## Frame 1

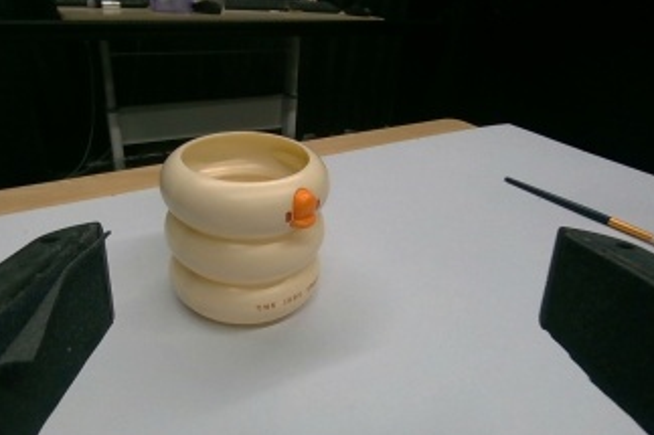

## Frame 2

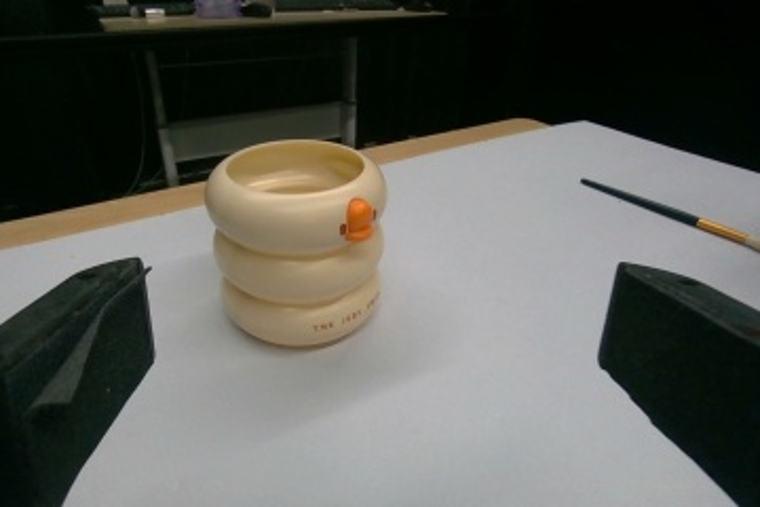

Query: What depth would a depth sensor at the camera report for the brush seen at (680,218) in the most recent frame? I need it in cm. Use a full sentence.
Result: In camera coordinates, the brush seen at (680,218) in the most recent frame has a depth of 40.5 centimetres.
